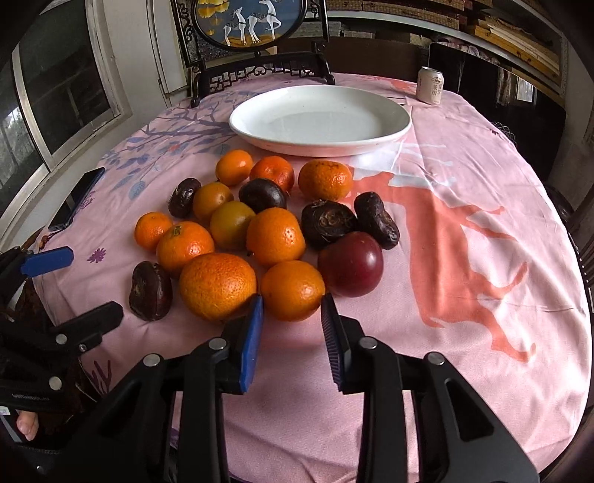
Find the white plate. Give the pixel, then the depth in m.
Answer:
[319, 145], 0.202 m

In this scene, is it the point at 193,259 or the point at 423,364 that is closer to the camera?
the point at 423,364

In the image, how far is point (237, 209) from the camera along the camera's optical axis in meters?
0.160

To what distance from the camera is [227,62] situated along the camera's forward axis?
1.060 meters

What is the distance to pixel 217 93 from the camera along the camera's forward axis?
0.533 meters

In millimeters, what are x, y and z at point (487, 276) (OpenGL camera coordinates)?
(151, -26, -129)

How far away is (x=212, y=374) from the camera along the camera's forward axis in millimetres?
61

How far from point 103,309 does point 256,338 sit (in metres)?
0.091

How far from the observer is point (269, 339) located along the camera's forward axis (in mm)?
123

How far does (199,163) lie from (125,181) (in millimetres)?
139

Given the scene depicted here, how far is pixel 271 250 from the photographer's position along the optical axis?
133mm

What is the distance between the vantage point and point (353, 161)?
234mm

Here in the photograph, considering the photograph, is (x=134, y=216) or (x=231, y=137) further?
(x=231, y=137)

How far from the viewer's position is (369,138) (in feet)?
0.851

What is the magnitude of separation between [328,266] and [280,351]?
55 mm

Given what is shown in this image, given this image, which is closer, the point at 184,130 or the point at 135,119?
the point at 184,130

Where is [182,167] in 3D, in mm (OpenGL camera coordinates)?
(-148, 100, -266)

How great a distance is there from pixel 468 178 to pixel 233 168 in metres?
0.267
